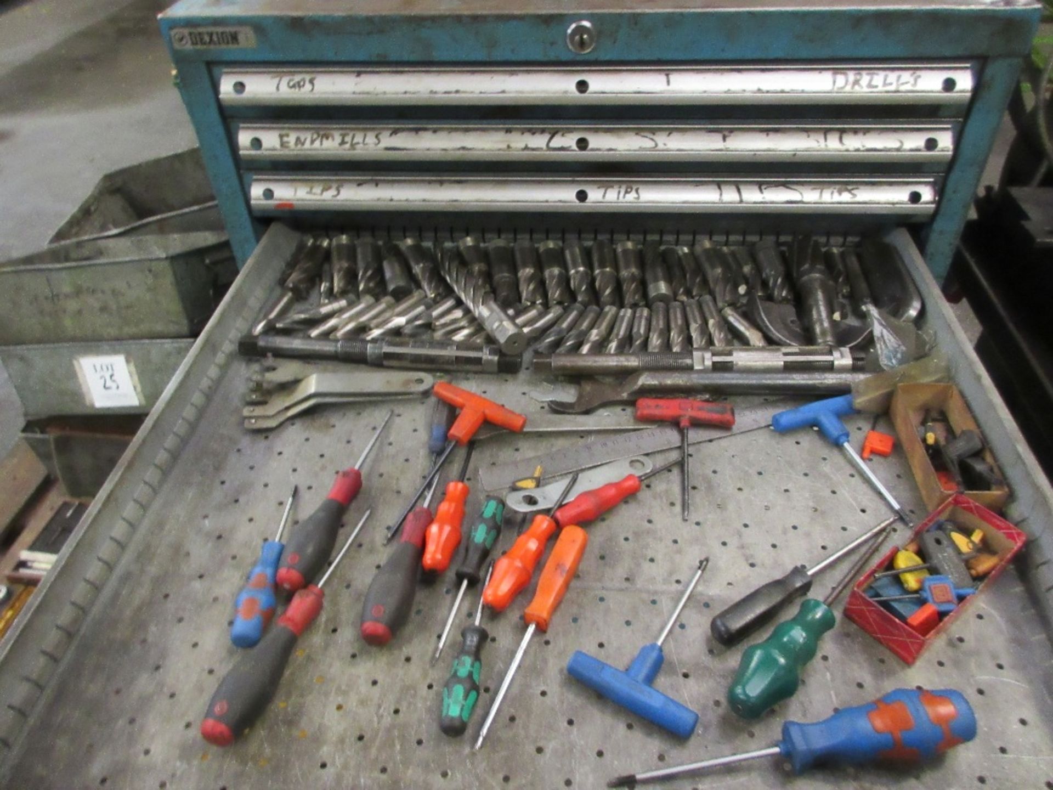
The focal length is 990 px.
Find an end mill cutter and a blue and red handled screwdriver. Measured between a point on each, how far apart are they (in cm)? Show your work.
End mill cutter: pixel (483, 306), depth ≈ 88.1 cm
Blue and red handled screwdriver: pixel (260, 589), depth ≈ 66.8 cm
Difference across the image ≈ 25.2 cm
Depth difference = 88.1 - 66.8 = 21.3 cm
Total distance = √(difference across the image² + depth difference²) = √(25.2² + 21.3²) = 33.0 cm
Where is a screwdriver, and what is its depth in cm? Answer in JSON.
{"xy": [264, 664], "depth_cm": 62.0}
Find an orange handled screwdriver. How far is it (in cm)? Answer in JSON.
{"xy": [542, 604], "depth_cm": 65.2}
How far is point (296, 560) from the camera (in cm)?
67.6
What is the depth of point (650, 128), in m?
0.84
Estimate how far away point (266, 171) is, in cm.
91.3
